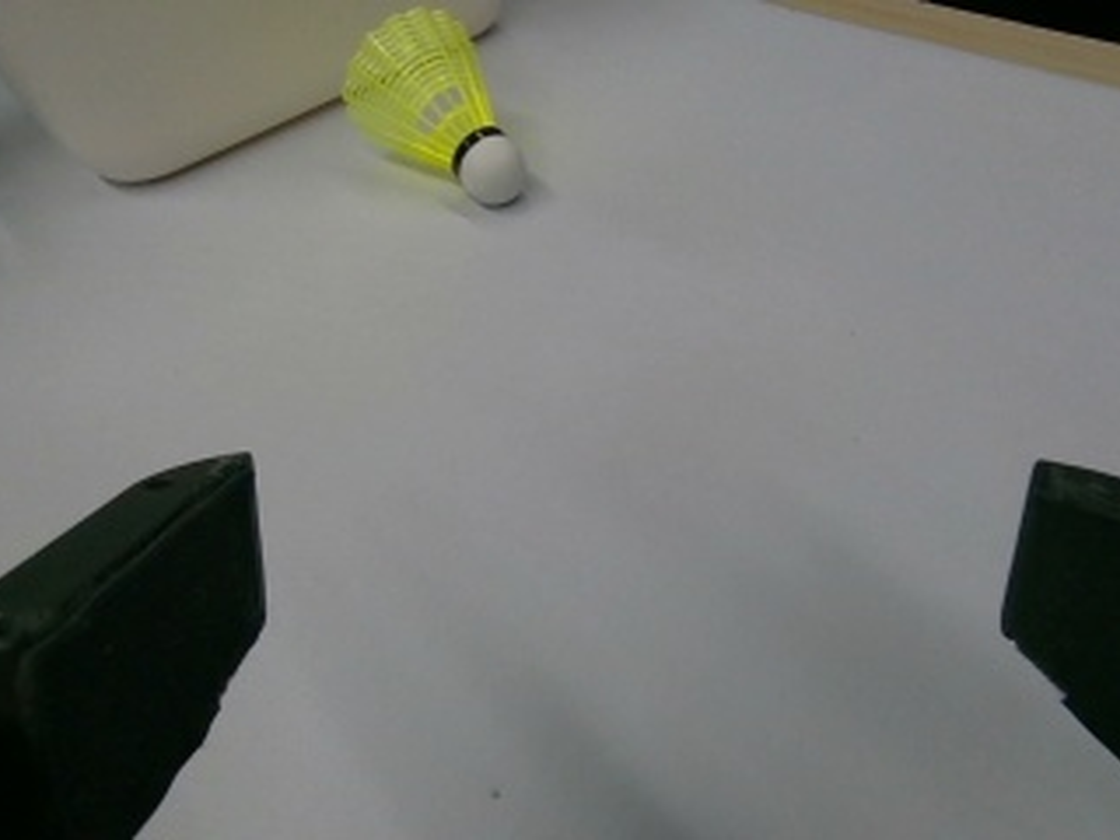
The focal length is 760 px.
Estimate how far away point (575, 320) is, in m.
0.26
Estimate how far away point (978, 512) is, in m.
0.19
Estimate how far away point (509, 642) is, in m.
0.18
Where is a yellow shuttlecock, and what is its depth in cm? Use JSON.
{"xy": [414, 92], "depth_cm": 30.6}
